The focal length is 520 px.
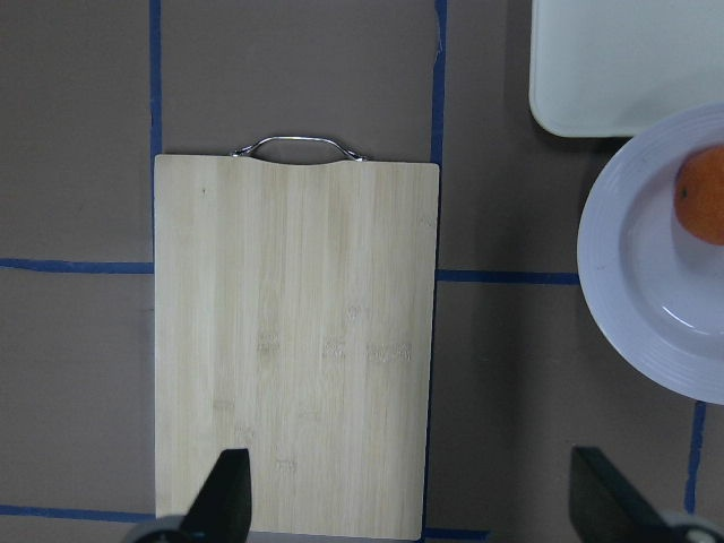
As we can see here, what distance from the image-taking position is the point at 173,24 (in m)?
0.441

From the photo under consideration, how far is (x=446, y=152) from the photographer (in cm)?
44.1

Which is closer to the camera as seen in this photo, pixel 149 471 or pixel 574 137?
pixel 574 137

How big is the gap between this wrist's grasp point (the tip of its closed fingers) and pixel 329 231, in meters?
0.303

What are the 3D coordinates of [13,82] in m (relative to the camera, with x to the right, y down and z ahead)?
(-0.307, -0.164, 0.452)

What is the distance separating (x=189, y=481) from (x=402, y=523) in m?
0.196

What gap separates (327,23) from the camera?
0.435 m

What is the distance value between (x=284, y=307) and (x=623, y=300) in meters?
0.281

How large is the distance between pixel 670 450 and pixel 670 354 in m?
0.101

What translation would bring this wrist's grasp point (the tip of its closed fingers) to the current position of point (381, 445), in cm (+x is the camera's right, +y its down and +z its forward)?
(0.1, 9.7, 30.4)

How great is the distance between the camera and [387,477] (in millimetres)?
467

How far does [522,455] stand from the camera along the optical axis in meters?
0.466

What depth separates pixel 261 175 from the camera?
0.444 meters

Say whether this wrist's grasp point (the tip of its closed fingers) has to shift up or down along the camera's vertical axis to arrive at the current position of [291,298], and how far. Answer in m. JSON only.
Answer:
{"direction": "up", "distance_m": 0.035}

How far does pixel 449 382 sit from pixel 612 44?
0.312m

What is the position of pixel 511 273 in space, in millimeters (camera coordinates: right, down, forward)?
(124, 2, 450)

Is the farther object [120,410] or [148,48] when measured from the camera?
[120,410]

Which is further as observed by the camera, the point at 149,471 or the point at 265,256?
the point at 149,471

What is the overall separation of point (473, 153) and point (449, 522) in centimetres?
33.0

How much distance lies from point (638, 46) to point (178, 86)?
1.256ft

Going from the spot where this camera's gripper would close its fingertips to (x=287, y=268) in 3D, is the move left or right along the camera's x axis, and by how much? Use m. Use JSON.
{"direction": "left", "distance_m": 0.080}

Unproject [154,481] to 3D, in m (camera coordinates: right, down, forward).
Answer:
(-0.197, 0.195, 0.484)

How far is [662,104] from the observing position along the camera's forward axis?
1.403 ft

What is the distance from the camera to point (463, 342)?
458 millimetres

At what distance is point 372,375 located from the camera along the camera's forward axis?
0.458 m
